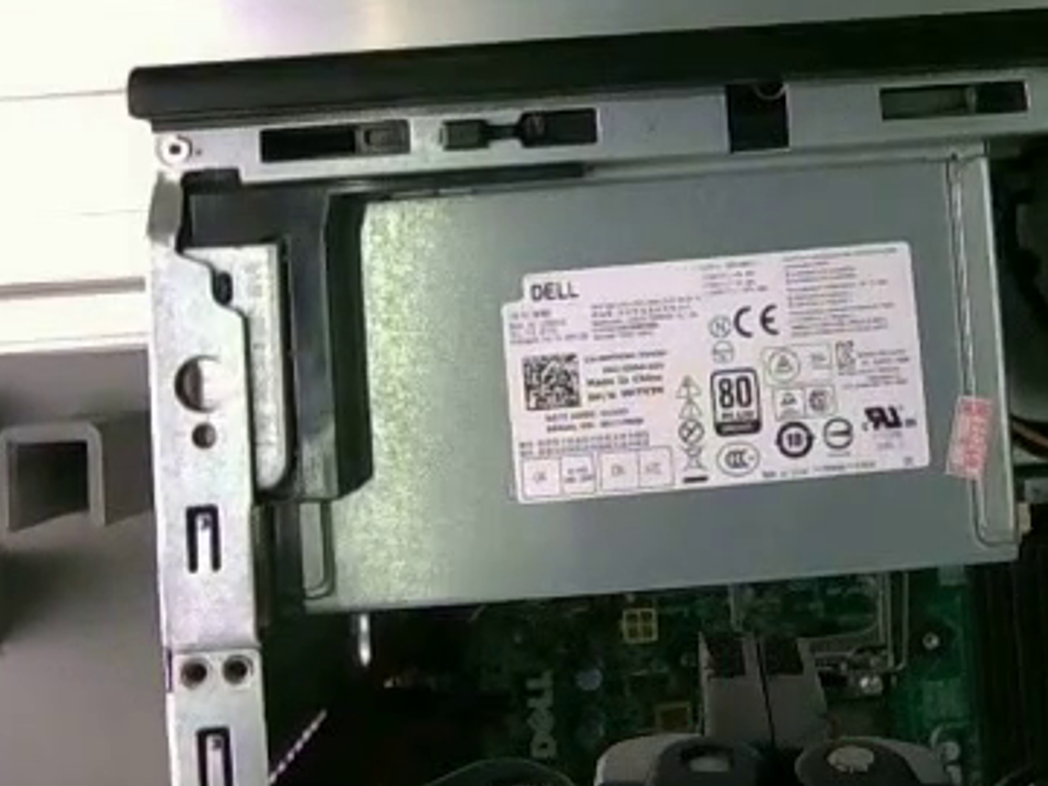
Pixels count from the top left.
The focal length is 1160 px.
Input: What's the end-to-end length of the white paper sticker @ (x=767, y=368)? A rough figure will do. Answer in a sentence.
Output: It comes to about 3 inches.
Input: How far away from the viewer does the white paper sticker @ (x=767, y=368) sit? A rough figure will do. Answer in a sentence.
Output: The depth is 8 inches.
